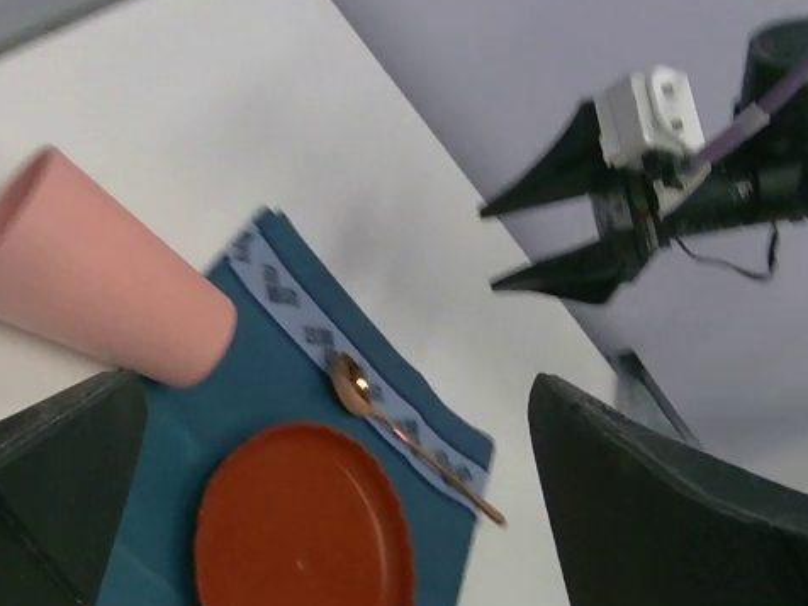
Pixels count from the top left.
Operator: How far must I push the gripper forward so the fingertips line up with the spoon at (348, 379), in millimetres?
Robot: Something like 190 millimetres.
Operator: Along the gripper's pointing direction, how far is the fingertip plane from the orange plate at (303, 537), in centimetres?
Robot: Roughly 7.4 centimetres.
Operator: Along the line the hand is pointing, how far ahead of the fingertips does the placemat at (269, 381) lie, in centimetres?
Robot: I'd say 17.1 centimetres.
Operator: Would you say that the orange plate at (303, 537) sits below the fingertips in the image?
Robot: Yes.
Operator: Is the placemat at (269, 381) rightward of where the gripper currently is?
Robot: No
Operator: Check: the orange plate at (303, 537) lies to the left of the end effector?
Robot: Yes
